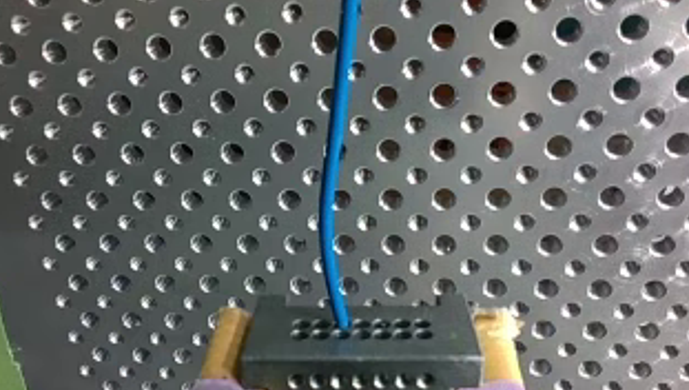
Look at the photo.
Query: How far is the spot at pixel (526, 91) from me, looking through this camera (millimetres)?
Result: 230 mm from the camera.
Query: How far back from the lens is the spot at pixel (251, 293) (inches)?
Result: It's roughly 11.2 in from the lens.
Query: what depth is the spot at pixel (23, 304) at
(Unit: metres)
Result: 0.304 m.
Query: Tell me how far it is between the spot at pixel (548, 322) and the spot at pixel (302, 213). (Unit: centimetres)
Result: It's about 11.1 cm.
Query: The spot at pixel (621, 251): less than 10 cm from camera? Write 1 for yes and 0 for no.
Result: 0
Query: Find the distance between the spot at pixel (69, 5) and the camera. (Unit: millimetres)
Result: Around 240 mm.
